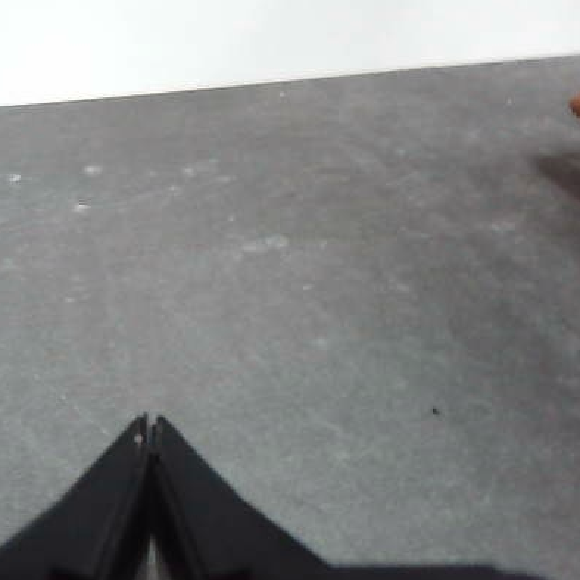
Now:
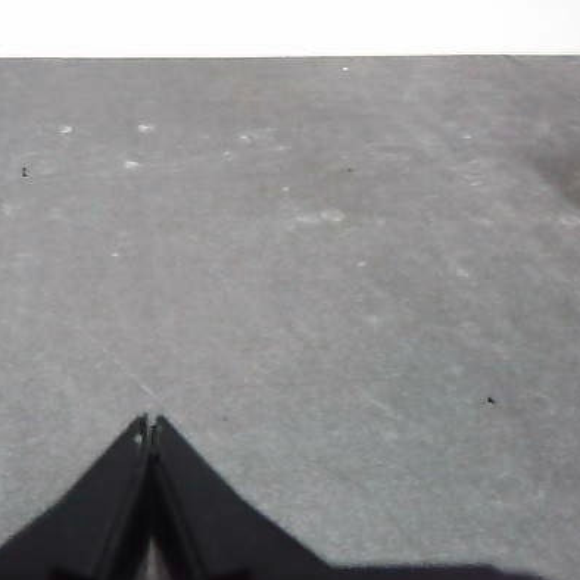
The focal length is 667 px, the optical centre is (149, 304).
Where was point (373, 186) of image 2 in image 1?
[314, 209]
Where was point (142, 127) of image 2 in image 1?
[89, 169]
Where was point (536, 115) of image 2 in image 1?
[465, 125]
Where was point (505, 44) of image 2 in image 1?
[432, 58]
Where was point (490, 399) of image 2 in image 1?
[435, 410]
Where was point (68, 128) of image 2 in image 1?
[17, 177]
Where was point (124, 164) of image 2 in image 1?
[73, 207]
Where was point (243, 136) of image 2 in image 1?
[188, 169]
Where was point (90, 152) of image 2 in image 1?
[40, 198]
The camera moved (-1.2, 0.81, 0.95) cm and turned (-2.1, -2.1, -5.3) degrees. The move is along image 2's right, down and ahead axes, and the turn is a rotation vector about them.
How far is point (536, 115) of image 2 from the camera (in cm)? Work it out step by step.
In image 1: (465, 125)
Lens distortion: small
Without the rotation = (465, 125) rotated by (2.1, 2.1, 5.3) degrees = (516, 127)
Shift in x = 516 - 536 = -20 px
Pixels from centre = 516 - 149 = 367 px
Depth = (focal length × move right - pixels from centre × move ahead) / shift = (667 × (-1.2) - 367 × 0.95) / (-20) = (-800.4 - 348.65) / (-20) = -1149.05 / (-20) = 57.5 cm
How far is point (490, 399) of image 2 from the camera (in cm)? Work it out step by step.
In image 1: (435, 410)
Lens distortion: small
Without the rotation = (435, 410) rotated by (2.1, 2.1, 5.3) degrees = (453, 414)
Shift in x = 453 - 490 = -37 px
Pixels from centre = 453 - 149 = 304 px
Depth = (focal length × move right - pixels from centre × move ahead) / shift = (667 × (-1.2) - 304 × 0.95) / (-37) = (-800.4 - 288.8) / (-37) = -1089.2 / (-37) = 29.4 cm
